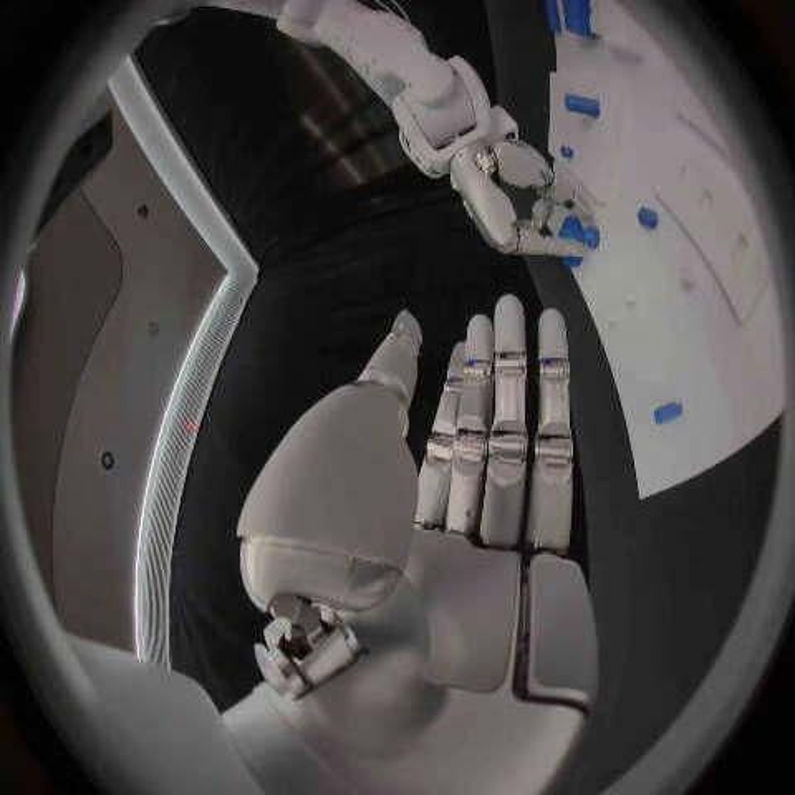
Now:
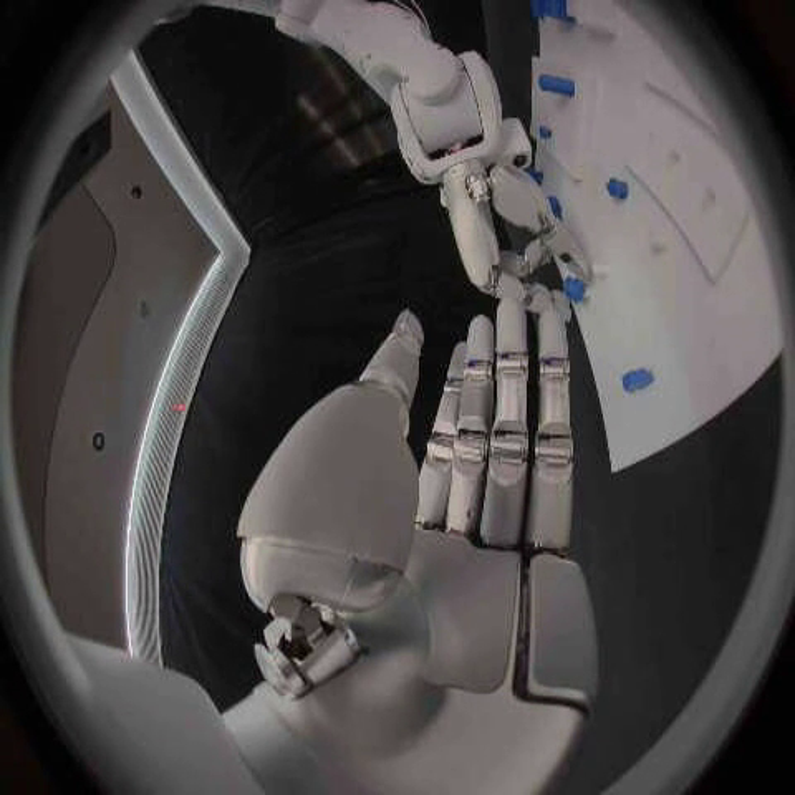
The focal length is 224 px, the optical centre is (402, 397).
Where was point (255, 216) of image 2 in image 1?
[262, 234]
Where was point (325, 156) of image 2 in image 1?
[329, 175]
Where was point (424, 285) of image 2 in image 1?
[435, 303]
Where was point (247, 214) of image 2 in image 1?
[254, 233]
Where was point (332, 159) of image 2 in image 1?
[336, 179]
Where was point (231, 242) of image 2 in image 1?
[238, 261]
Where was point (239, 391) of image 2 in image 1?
[249, 412]
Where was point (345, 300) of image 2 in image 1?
[355, 319]
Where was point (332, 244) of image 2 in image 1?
[340, 262]
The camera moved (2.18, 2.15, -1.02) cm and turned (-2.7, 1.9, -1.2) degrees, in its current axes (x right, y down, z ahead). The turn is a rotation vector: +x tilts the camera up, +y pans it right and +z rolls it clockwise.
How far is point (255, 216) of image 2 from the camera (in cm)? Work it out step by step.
Match in image 1: (262, 234)
Lens distortion: too large to triangulate
Depth ≈ 131.0 cm
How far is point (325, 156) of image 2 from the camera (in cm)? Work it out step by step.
Match in image 1: (329, 175)
Lens distortion: too large to triangulate
Depth ≈ 106.7 cm
